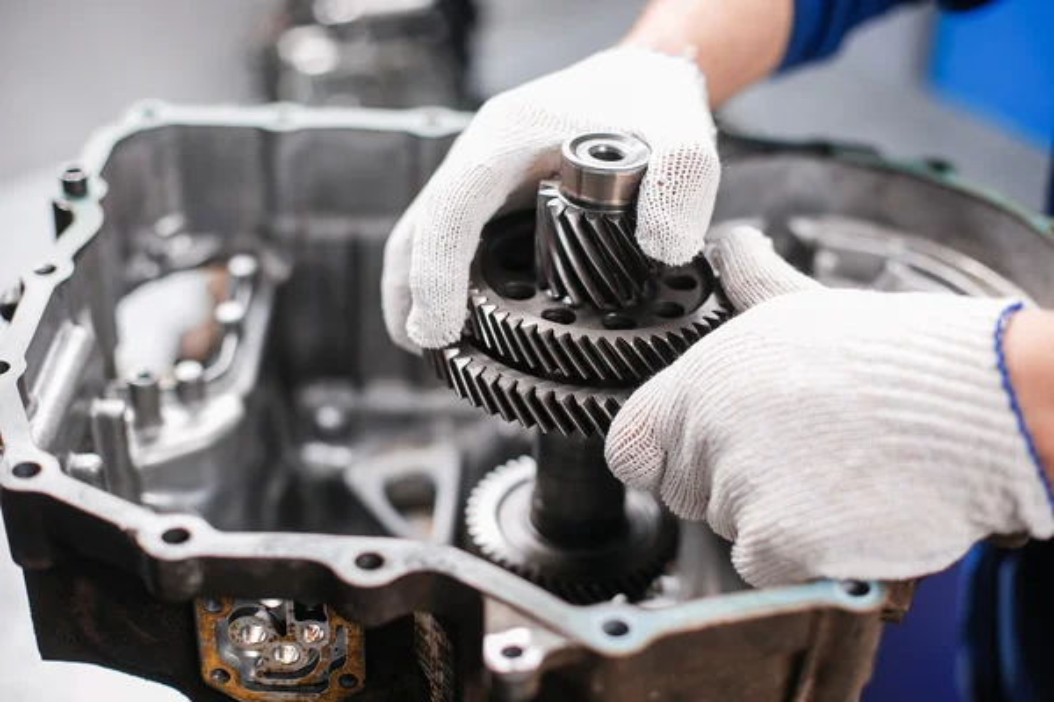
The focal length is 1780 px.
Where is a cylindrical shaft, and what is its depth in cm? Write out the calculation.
Pixel: (575, 492)
Endpoints: (554, 434), (592, 544)
Apparent size = √((592 - 554)² + (544 - 434)²) = 116 px
Physical size ≈ 6.1 cm
Depth = focal length · physical size / apparent size = 1780 · 6.1 / 116 = 93.6 cm
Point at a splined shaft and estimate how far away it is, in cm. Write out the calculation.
Pixel: (594, 225)
Endpoints: (589, 304), (599, 134)
Apparent size = √((599 - 589)² + (304 - 134)²) = 170 px
Physical size ≈ 8.1 cm
Depth = focal length · physical size / apparent size = 1780 · 8.1 / 170 = 84.8 cm
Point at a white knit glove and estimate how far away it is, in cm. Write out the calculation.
Pixel: (533, 158)
Endpoints: (382, 285), (705, 88)
Apparent size = √((705 - 382)² + (285 - 88)²) = 378 px
Physical size ≈ 18.6 cm
Depth = focal length · physical size / apparent size = 1780 · 18.6 / 378 = 87.6 cm
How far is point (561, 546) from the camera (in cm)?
94.8
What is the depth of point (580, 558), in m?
0.94
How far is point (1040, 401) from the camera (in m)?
0.75
